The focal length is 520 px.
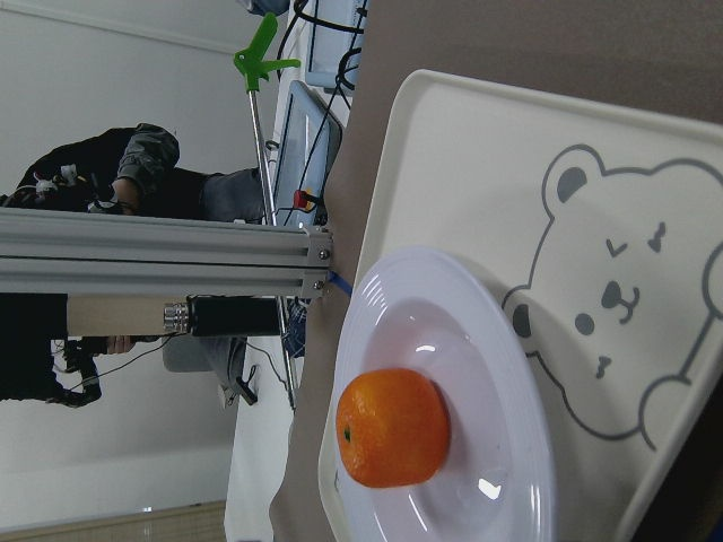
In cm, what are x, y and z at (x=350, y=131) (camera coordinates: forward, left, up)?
(47.0, 1.1, 12.4)

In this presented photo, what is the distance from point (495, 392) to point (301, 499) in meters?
0.373

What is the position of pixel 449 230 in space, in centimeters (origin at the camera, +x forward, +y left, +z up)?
(32.1, -5.3, 2.4)

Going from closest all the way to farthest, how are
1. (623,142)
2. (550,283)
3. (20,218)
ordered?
(623,142), (550,283), (20,218)

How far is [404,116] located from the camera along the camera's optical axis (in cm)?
36.6

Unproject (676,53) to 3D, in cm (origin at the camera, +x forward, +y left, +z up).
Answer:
(19.1, -11.5, 7.9)

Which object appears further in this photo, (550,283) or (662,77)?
(550,283)

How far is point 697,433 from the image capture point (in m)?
0.179

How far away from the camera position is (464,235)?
306 millimetres

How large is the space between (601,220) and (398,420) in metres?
0.151

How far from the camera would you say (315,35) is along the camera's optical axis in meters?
0.813

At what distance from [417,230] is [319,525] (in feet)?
1.082

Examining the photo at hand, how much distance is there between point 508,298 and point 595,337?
5.7 cm

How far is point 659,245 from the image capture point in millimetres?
192

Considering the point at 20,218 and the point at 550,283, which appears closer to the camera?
the point at 550,283

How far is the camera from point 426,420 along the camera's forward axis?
11.69 inches

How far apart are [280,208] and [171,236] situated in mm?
540

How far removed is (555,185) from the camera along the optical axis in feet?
0.789

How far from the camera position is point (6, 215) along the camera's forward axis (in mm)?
394

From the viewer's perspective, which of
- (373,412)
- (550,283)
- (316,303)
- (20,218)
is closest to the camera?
(550,283)

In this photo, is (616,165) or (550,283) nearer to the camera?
(616,165)

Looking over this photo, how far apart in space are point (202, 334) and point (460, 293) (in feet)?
2.311

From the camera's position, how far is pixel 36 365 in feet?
3.633
